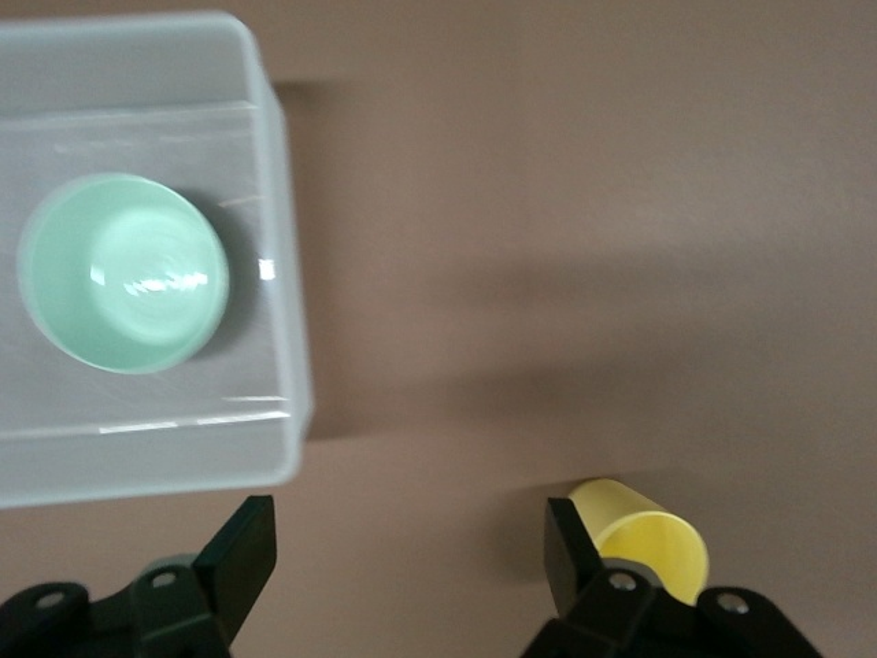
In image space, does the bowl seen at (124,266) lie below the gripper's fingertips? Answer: no
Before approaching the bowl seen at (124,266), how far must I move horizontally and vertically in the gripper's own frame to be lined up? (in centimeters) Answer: left 20.8 centimeters; up 9.1 centimeters
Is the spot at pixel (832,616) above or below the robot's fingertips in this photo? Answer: below
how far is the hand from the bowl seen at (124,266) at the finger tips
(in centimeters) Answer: about 30.5 centimeters
